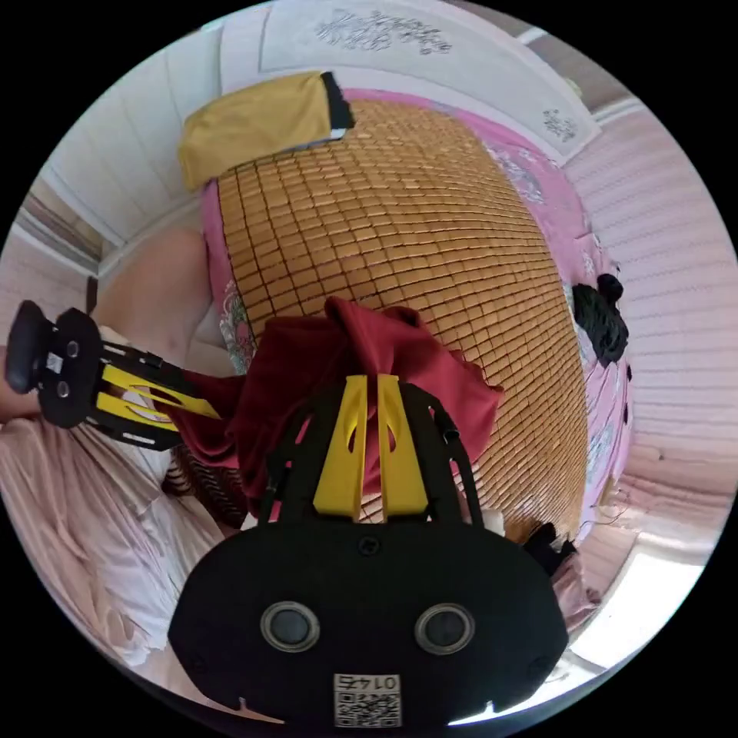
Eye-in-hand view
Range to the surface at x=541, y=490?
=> 444 mm
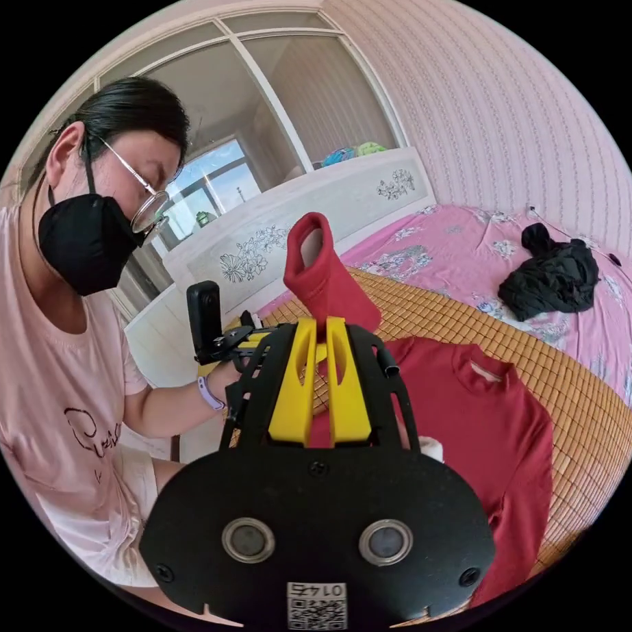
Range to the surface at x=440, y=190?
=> 1085 mm
